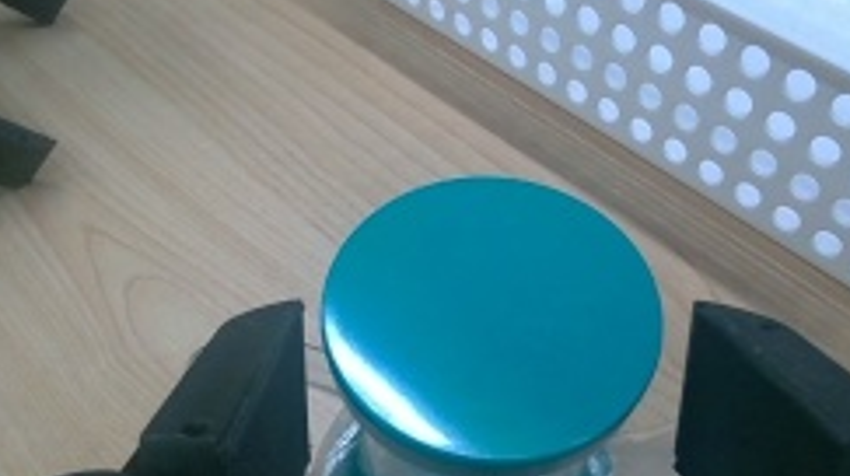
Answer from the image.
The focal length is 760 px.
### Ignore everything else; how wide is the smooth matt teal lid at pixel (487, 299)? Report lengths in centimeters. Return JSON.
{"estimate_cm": 4.2}

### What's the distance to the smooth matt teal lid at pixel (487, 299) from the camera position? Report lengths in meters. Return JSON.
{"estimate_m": 0.097}

